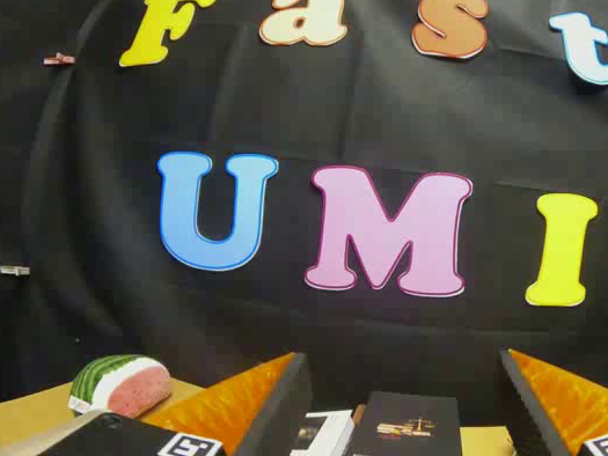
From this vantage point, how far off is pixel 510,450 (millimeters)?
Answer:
roughly 533mm
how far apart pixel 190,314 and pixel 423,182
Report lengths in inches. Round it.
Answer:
roughly 27in
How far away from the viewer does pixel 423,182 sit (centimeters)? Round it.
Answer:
roughly 83cm
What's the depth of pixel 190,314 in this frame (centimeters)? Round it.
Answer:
roughly 93cm
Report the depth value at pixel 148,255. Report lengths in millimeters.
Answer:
roughly 959mm
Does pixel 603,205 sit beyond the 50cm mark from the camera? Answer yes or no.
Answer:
yes
